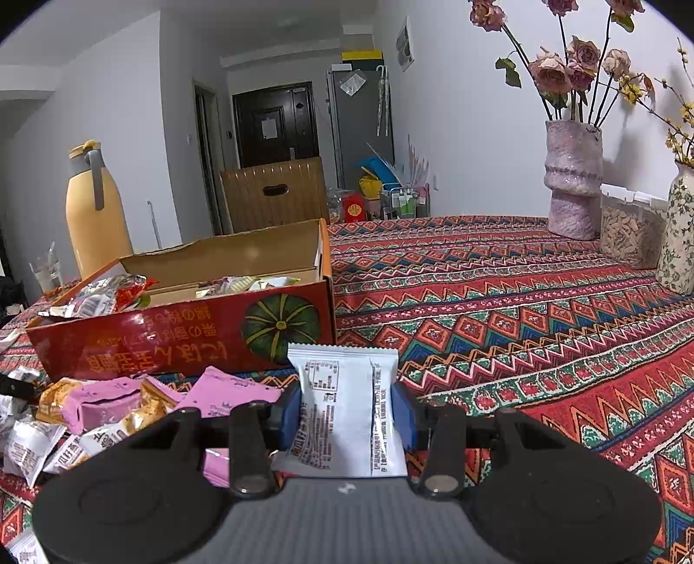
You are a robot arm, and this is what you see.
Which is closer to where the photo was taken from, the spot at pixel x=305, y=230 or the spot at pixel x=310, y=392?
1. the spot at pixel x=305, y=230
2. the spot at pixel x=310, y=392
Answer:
2
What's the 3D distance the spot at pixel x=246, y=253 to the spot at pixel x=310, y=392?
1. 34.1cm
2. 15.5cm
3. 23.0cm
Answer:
1
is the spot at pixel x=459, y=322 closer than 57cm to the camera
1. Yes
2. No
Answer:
1
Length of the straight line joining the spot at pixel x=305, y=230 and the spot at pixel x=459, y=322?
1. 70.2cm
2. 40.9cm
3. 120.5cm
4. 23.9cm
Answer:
4
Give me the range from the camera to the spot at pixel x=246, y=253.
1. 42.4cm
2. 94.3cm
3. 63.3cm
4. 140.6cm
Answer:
1
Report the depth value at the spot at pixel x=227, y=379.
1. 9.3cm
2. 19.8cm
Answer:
2
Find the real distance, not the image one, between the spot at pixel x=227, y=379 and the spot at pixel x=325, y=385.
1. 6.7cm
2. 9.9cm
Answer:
2
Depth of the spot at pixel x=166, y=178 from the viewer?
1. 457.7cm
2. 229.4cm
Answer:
2
